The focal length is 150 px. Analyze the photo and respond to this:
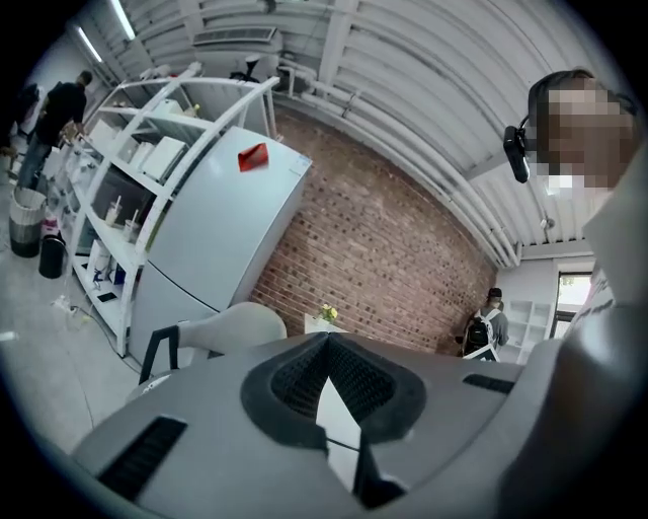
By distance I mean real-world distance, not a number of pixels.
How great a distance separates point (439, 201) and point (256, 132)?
220.5 centimetres

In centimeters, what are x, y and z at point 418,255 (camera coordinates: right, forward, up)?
(101.3, 153.0, 0.8)

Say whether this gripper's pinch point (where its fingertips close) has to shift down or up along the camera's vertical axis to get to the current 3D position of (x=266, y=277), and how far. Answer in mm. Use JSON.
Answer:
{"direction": "down", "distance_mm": 118}

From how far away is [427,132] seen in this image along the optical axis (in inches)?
49.25

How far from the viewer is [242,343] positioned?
574 mm

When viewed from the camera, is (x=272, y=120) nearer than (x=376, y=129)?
Yes

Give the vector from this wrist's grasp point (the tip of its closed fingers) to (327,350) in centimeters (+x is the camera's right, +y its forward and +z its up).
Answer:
(-0.7, -0.9, -1.5)

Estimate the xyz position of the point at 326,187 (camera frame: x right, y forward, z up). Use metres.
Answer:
(0.003, 1.367, 0.657)

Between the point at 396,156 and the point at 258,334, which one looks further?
the point at 396,156

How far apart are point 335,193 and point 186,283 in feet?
4.326

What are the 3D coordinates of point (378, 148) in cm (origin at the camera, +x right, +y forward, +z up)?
(58.7, 147.3, 122.5)

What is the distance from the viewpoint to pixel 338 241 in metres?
1.358

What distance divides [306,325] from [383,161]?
180.9 centimetres

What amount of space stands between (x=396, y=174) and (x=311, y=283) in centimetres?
151.5

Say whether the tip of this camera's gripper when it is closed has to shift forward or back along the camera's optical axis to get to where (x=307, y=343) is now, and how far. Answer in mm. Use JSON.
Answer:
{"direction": "back", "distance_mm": 19}

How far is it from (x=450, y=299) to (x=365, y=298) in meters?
1.258

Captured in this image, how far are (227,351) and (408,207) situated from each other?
1942 mm

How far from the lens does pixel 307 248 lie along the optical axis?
129.9cm

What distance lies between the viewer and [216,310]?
1.906 feet

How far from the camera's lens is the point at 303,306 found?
1.263 metres

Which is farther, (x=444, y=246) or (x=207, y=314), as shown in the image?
(x=444, y=246)

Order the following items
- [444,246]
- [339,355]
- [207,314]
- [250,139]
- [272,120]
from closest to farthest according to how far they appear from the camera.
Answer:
[339,355] → [207,314] → [250,139] → [272,120] → [444,246]

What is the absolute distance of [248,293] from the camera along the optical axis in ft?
3.328

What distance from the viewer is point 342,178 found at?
140.6cm

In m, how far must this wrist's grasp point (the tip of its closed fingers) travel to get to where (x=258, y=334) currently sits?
0.641

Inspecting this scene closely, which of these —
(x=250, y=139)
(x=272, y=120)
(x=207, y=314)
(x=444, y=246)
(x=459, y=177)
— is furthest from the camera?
(x=444, y=246)

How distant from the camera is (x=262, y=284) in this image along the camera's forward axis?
1.208 metres
